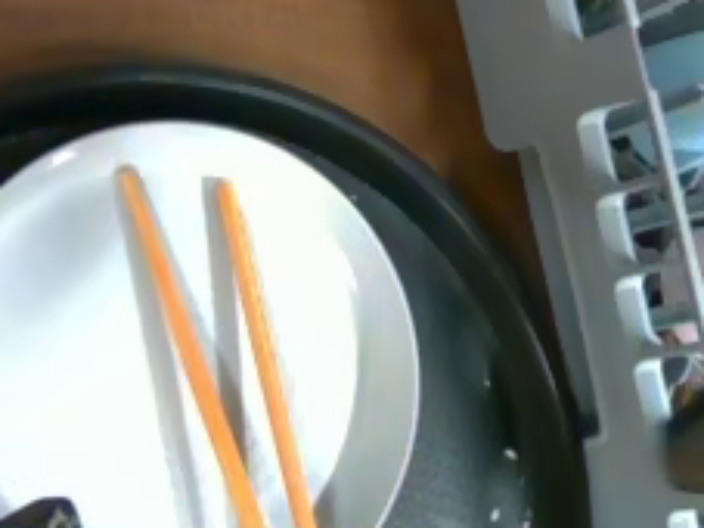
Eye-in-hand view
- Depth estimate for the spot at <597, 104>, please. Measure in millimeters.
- approx. 460 millimeters
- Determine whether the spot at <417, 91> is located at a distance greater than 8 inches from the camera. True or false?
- true
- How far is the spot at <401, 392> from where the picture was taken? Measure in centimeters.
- approx. 43.6 centimeters
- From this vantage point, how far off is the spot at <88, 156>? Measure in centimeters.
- approx. 38.5 centimeters
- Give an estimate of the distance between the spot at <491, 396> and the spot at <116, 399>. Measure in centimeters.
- approx. 17.5 centimeters
